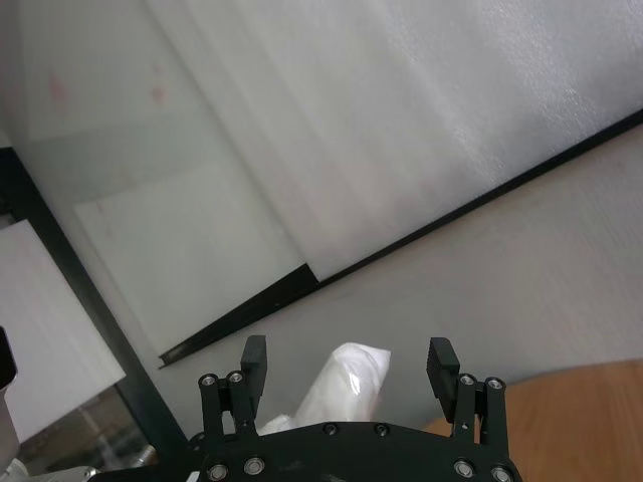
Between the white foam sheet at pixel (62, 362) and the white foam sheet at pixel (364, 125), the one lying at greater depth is the white foam sheet at pixel (62, 362).
